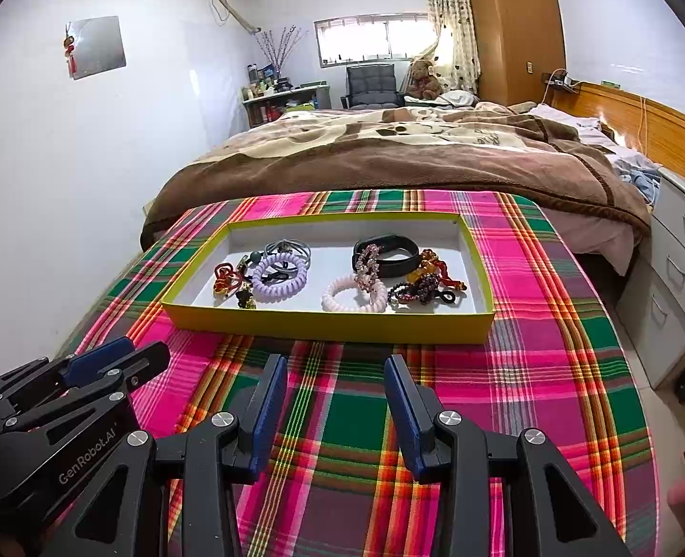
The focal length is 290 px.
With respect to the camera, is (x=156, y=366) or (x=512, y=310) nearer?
(x=156, y=366)

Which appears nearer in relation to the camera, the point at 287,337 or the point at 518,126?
the point at 287,337

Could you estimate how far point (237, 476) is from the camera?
6.2 cm

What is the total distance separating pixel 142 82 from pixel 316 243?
185.5 centimetres

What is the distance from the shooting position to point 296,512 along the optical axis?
0.124m

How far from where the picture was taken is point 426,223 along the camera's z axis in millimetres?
307

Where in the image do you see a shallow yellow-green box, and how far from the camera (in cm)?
[326, 323], 20.8 cm

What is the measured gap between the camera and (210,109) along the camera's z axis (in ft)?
6.157

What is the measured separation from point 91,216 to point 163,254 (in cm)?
121.4

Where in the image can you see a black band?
(390, 256)

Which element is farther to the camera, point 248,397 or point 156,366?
point 156,366

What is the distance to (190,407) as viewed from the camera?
184mm

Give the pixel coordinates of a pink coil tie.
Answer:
[355,296]

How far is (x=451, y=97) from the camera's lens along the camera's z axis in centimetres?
211.7

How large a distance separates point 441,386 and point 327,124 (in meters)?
1.344

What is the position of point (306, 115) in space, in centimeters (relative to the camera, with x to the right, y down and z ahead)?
(-20.6, -95.6, 152.3)

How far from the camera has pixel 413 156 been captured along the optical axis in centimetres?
77.1

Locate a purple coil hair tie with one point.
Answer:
(279,277)

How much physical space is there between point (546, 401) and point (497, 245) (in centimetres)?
19.3

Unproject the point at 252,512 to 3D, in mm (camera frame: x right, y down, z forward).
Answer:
(-51, 135, 124)

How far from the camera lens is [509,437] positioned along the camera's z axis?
0.069 meters
